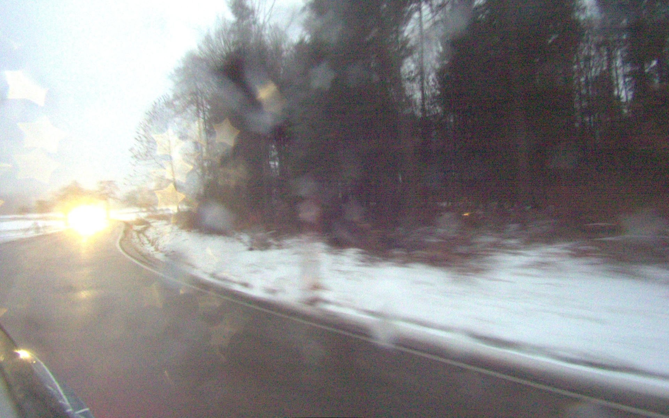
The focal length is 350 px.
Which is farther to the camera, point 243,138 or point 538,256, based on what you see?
point 243,138

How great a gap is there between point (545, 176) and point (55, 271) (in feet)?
82.0

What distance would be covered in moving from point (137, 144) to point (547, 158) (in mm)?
34321

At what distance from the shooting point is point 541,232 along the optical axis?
12022 millimetres

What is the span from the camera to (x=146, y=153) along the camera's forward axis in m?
31.8

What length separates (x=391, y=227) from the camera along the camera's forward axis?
1278 centimetres

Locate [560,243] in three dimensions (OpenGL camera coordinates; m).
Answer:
(7.76, -1.16, -11.68)

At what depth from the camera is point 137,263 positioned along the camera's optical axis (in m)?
11.6

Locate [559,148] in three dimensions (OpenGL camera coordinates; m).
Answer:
(13.99, 3.52, -21.17)

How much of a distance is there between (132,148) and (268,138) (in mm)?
18908

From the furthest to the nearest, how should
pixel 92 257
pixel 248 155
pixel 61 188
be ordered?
pixel 61 188, pixel 248 155, pixel 92 257

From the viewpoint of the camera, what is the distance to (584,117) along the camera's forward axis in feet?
67.5

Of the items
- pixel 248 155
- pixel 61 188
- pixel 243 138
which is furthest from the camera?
pixel 61 188

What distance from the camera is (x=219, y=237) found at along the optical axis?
727 inches

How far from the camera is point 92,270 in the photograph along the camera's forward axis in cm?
1012

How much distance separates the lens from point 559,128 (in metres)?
17.9

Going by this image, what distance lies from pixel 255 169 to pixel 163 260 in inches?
371

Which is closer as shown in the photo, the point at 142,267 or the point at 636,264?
the point at 636,264

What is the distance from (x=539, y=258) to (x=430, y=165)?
5013mm

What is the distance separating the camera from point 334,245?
42.9 feet

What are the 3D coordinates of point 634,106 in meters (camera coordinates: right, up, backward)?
(8.91, 2.89, -10.15)

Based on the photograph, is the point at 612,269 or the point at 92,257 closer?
the point at 612,269

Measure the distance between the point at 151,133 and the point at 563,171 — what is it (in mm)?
34849
